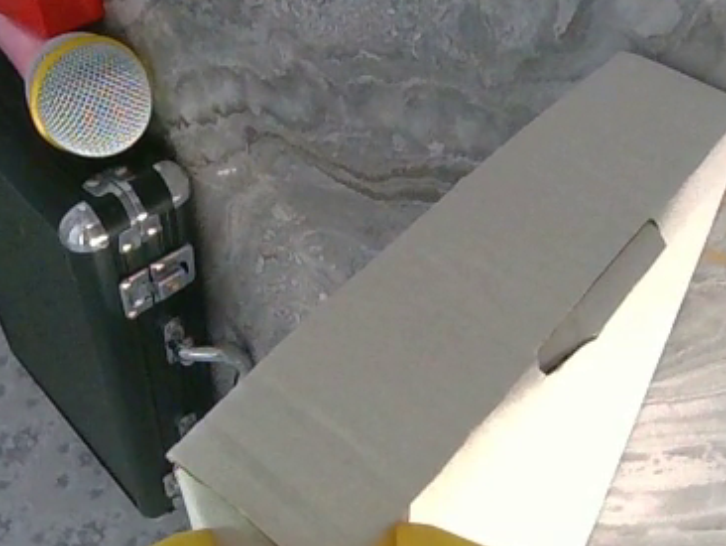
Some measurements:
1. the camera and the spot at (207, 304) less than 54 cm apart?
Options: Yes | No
Yes
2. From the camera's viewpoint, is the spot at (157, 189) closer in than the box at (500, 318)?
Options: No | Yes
No
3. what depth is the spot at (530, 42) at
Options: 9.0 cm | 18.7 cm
18.7 cm
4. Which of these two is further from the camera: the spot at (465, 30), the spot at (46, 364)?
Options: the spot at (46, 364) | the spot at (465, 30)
the spot at (46, 364)
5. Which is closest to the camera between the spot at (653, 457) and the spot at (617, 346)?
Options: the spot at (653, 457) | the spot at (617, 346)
the spot at (617, 346)
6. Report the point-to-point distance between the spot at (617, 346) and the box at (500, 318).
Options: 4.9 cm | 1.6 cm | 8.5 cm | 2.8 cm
4.9 cm
